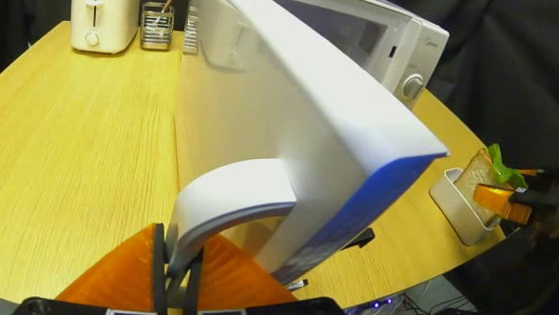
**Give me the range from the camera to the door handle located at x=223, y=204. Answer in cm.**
9.9 centimetres

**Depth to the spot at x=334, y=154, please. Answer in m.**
0.092 metres

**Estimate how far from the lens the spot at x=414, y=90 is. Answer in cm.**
46.8 centimetres

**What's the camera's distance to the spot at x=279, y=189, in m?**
0.108 metres

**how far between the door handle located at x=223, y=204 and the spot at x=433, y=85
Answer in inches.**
39.7 inches

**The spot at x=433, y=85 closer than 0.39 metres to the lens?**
No

